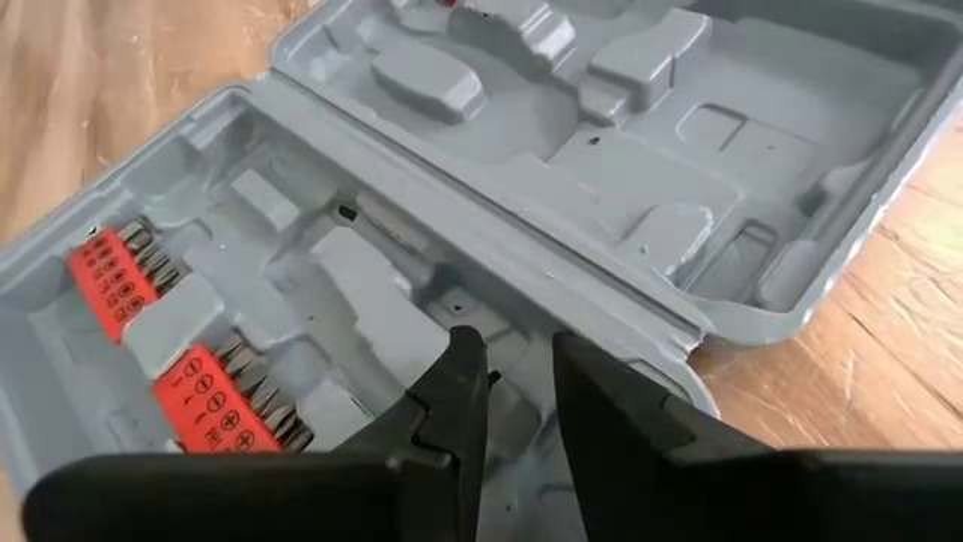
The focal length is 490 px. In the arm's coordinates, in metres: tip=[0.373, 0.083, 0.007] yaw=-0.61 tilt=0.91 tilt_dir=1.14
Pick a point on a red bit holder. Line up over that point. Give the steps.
Red bit holder: at (205, 411)
Where the gripper would land: (536, 373)
Error right in the picture ≈ -0.084 m
Error up in the picture ≈ -0.007 m
Picture right, in the arm's axes = (cos(yaw), sin(yaw)) = (cos(-0.61), sin(-0.61)) = (0.820, -0.573)
Picture up, in the arm's axes = (-sin(yaw), cos(yaw)) = (0.573, 0.820)
Move = error right × picture right + error up × picture up = -0.084 × (0.820, -0.573) + (-0.007) × (0.573, 0.820) = (-0.073, 0.042) m
Goal = tip + move = (0.373, 0.083) + (-0.073, 0.042) = (0.300, 0.125) m
Length of the move = √((-0.073)² + 0.042²) = 0.084 m
Lined up before the move (within 0.02 m)? 0.084 ≥ 0.02, so no
